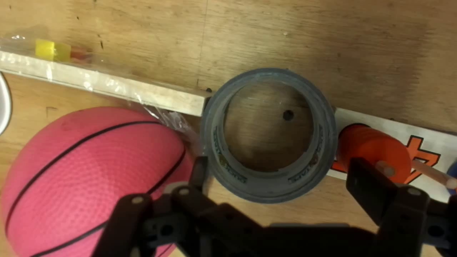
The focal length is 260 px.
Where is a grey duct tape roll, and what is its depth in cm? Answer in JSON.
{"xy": [269, 187], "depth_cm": 19.0}
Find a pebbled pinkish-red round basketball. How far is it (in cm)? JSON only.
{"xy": [105, 154], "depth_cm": 13.9}
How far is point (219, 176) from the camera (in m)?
0.18
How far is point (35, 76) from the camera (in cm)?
18.0
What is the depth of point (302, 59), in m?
0.20
